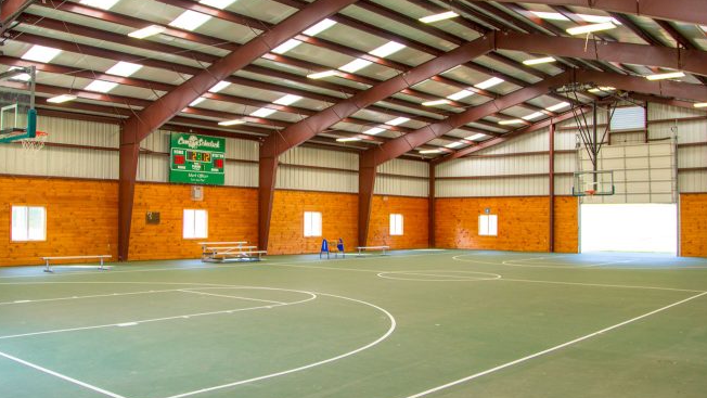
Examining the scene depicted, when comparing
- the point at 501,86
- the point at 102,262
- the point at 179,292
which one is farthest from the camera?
the point at 501,86

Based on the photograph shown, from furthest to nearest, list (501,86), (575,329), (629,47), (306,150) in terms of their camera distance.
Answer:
(306,150) → (501,86) → (629,47) → (575,329)

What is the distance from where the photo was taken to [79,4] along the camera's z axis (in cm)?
1770

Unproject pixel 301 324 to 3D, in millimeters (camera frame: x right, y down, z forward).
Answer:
(-999, 2441, 11162)

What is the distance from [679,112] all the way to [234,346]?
32.1m

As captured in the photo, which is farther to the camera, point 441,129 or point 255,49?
point 441,129

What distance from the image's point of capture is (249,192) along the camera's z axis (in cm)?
3281

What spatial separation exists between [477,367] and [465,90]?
23.5m

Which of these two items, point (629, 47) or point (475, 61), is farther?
point (475, 61)

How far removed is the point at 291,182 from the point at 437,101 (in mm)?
9998

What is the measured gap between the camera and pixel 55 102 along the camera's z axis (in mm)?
23758

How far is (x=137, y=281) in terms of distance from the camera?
19.0 meters

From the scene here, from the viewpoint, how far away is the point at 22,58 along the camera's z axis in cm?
2079

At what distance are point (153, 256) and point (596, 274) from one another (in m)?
20.4

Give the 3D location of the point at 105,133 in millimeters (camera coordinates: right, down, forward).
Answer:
(-11707, -3055, 27585)

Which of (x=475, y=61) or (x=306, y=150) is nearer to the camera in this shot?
(x=475, y=61)

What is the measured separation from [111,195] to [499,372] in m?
24.1

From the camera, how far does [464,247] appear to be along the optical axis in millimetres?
41653

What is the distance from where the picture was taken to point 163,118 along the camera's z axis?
25.5 m

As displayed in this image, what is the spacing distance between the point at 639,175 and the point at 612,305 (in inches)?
850

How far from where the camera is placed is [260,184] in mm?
32615

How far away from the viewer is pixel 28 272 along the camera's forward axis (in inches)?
855

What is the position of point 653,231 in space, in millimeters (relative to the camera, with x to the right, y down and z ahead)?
(21100, 2313, 40886)
